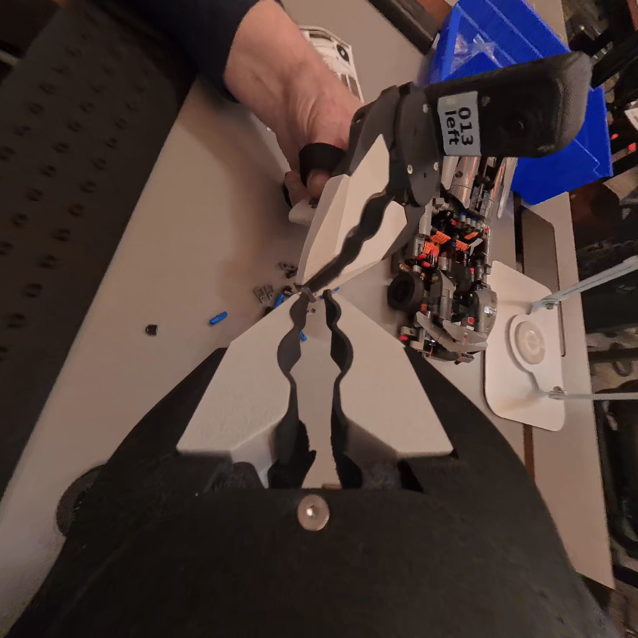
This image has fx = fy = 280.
What's the range from the camera to point x=92, y=158 in centimeters? A rough figure will do.

21 centimeters

What's the range from the camera to point x=306, y=454 in centimeters? A rough figure will do.

25 centimeters

What's the range from the camera to point x=247, y=324 in centimeters? A rough figure will do.

25 centimeters

What's the range from the camera to point x=618, y=203 in centimeters? A rough figure will do.

188 centimeters

What's the range from the camera to point x=589, y=18 in centimeters? A rough figure will do.

296 centimeters

What's the range from the camera to point x=362, y=329 in centimeters? A rough figure will do.

10 centimeters

Estimate depth: point x=402, y=224. (Unit: centimeters) A rough figure will do.

20 centimeters

